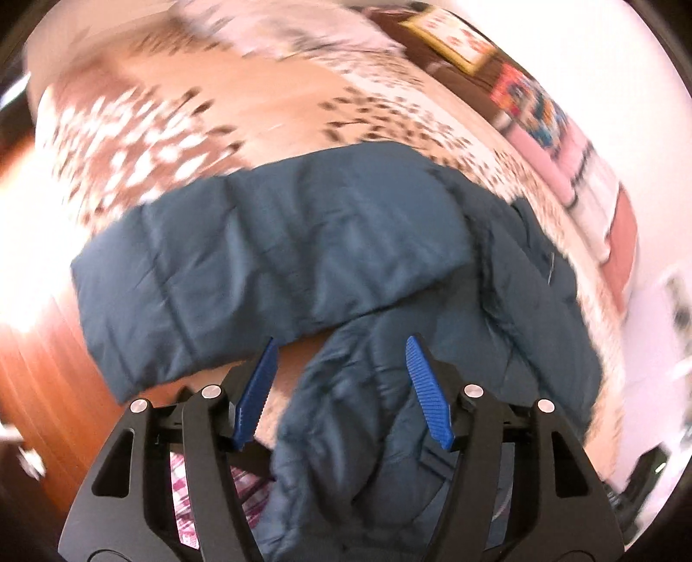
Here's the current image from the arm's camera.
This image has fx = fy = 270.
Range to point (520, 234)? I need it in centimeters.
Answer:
34.3 cm
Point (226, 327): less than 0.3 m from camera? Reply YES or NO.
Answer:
YES
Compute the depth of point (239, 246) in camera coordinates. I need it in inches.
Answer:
6.7 in
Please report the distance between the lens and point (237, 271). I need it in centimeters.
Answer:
16.4 cm
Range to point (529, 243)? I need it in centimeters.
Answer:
34.7 cm
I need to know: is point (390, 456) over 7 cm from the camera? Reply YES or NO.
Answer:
YES
